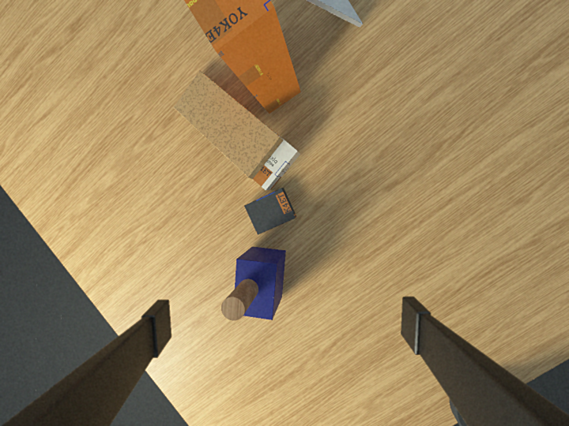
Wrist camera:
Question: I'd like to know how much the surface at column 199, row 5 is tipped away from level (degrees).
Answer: 0

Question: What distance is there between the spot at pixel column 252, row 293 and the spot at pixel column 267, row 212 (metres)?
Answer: 0.12

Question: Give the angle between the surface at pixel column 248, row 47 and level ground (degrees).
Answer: 90

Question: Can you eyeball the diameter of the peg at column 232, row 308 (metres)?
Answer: 0.03

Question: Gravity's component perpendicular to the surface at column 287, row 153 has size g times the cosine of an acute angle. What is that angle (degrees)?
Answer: 0

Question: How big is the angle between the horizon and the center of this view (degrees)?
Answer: 80

